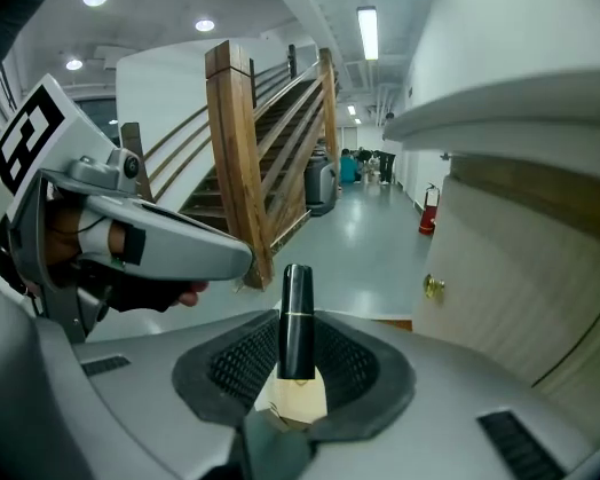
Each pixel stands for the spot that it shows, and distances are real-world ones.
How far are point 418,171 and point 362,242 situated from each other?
155.8 centimetres

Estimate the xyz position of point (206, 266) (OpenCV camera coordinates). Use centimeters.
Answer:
(-5.5, 1.6, 9.6)

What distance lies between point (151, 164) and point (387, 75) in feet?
13.589

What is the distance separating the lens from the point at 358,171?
13.683 feet

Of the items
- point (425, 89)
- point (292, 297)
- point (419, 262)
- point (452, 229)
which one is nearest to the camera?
point (292, 297)

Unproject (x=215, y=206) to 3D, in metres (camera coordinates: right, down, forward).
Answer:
(-0.907, -0.350, 1.740)

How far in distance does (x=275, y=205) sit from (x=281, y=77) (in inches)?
155.96

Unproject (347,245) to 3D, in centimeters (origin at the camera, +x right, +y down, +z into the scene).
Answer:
(42.7, 5.4, 153.1)

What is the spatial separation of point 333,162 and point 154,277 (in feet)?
7.708

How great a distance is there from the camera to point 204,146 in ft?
6.357

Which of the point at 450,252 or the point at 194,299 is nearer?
the point at 194,299

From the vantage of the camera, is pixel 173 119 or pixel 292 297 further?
pixel 173 119

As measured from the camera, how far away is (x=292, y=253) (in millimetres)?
1478

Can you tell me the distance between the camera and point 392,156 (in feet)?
11.651

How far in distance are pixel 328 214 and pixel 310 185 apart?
468 millimetres

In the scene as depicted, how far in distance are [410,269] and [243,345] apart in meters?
1.353

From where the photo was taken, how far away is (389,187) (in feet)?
11.507

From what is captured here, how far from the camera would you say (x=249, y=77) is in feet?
2.030

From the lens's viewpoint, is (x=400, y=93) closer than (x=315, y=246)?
No

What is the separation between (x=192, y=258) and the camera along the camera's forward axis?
8.8 centimetres

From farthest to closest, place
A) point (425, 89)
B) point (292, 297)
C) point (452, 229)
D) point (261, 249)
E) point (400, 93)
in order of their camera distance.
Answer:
point (400, 93)
point (425, 89)
point (261, 249)
point (452, 229)
point (292, 297)

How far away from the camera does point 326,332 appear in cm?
9.7

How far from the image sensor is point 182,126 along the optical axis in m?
1.601
